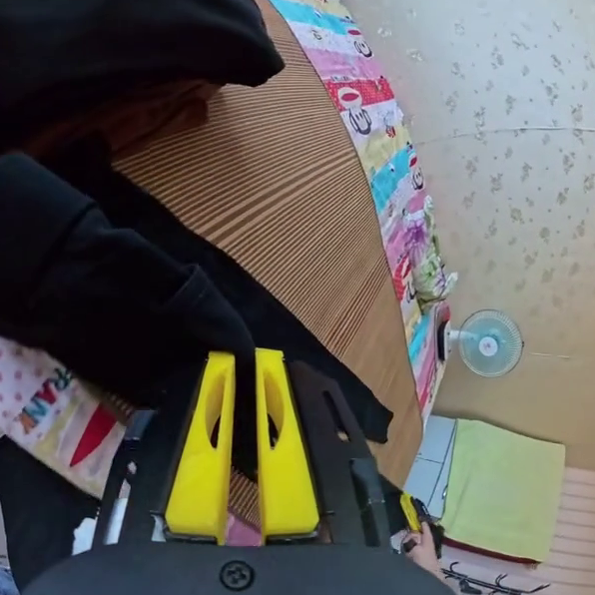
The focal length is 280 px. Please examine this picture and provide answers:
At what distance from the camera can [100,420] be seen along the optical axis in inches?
9.20

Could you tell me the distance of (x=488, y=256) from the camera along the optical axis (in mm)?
1359

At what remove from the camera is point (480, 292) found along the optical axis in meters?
1.484

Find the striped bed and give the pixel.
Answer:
(286, 197)

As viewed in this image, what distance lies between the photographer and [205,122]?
0.368 meters

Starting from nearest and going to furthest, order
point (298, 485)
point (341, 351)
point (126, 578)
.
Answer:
1. point (126, 578)
2. point (298, 485)
3. point (341, 351)

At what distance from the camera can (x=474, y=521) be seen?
1401 millimetres

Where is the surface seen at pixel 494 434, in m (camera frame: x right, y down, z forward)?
(1.684, 1.006, 1.865)

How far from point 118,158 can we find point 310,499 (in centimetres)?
36.9

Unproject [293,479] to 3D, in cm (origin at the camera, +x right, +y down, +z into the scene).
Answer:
(0.0, 4.8, 6.5)

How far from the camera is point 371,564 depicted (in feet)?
0.134

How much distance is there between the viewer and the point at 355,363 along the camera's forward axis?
2.241ft

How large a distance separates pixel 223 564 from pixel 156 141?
41.0 cm

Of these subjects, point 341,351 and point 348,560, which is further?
point 341,351

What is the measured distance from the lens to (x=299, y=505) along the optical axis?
0.059 meters

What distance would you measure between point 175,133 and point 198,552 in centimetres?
42.7

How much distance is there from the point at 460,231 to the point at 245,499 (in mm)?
1536
